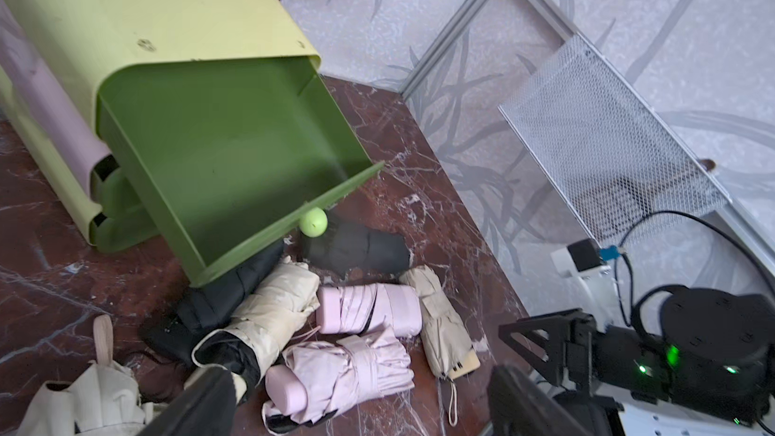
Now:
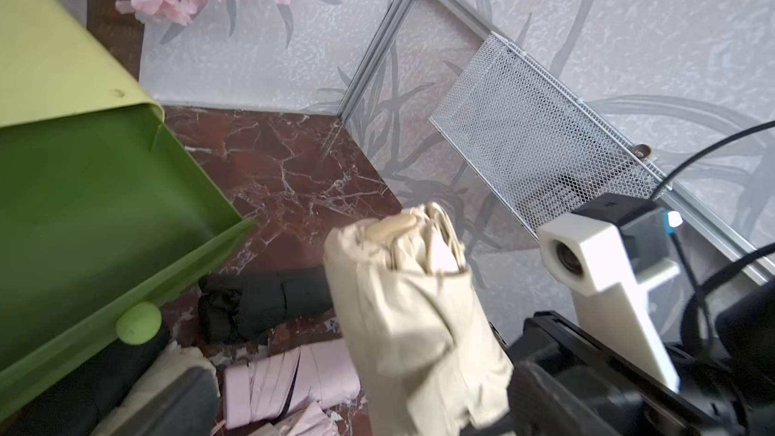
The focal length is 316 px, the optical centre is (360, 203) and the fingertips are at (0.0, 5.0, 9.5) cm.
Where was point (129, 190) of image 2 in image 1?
[285, 125]
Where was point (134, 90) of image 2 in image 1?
[308, 44]
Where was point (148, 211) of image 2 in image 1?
[298, 144]
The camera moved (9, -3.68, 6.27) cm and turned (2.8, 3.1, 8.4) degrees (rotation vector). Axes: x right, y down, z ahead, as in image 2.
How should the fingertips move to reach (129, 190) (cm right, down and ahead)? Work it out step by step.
Match in image 1: (285, 125)
Lens distortion: small
Corrected for the turn = (285, 125) rotated by (-2.8, -3.1, -8.4) degrees = (258, 153)
Disparity in x = 258 − 129 = 129 px
Pixels from centre = 258 − 360 = -102 px
Depth = (focal length × move right − pixels from centre × move ahead) ÷ disparity = (316 × 9 − (-102) × 6.27) ÷ 129 = (2844 − (-639.54)) ÷ 129 = 3483.54 ÷ 129 = 27.0 cm
Right of the camera = (x − centre x) × depth ÷ focal length = (129 − 360) × 27.0 ÷ 316 = -19.7 cm
Down from the camera = (y − centre y) × depth ÷ focal length = (190 − 203) × 27.0 ÷ 316 = -1.1 cm
From the fingertips = (right, down, depth) − fingertips = (-19.7, -1.1, 27.0) − (0.0, 5.0, 9.5) = (-19.7, -6.1, 17.5) cm
Between the fingers? no
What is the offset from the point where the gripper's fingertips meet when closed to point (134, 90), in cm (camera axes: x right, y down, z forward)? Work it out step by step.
Match in image 1: (308, 44)
Lens distortion: small
Corrected for the turn = (308, 44) rotated by (-2.8, -3.1, -8.4) degrees = (270, 71)
Disparity in x = 270 − 134 = 136 px
Pixels from centre = 270 − 360 = -90 px
Depth = (focal length × move right − pixels from centre × move ahead) ÷ disparity = (316 × 9 − (-90) × 6.27) ÷ 136 = (2844 − (-564.3)) ÷ 136 = 3408.3 ÷ 136 = 25.1 cm
Right of the camera ≈ -18.1 cm
Down from the camera ≈ -8.4 cm
From the fingertips = (right, down, depth) − fingertips = (-18.1, -8.4, 25.1) − (0.0, 5.0, 9.5) = (-18.1, -13.4, 15.6) cm
Between the fingers? no
